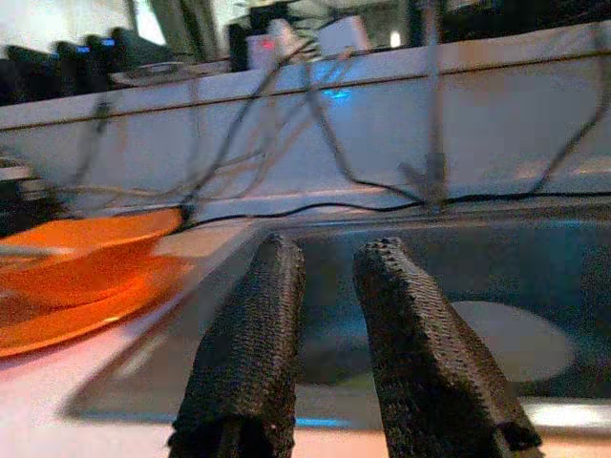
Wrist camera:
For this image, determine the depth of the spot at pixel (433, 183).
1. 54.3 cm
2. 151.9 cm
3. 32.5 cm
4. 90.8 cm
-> 1
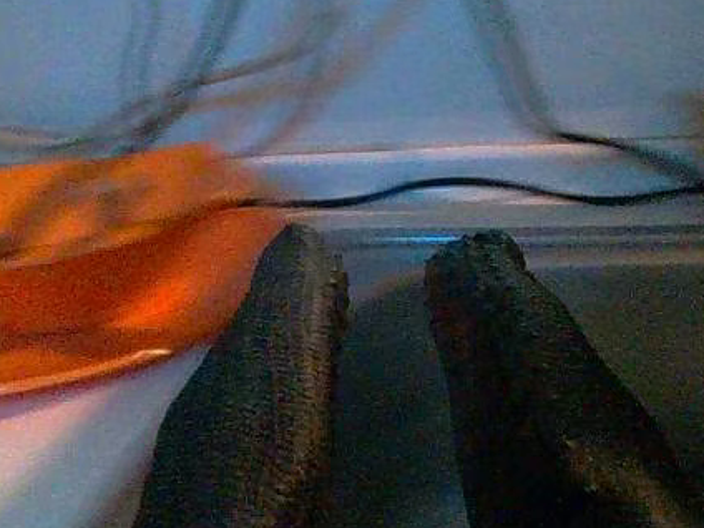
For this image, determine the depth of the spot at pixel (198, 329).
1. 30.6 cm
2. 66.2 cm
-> 1
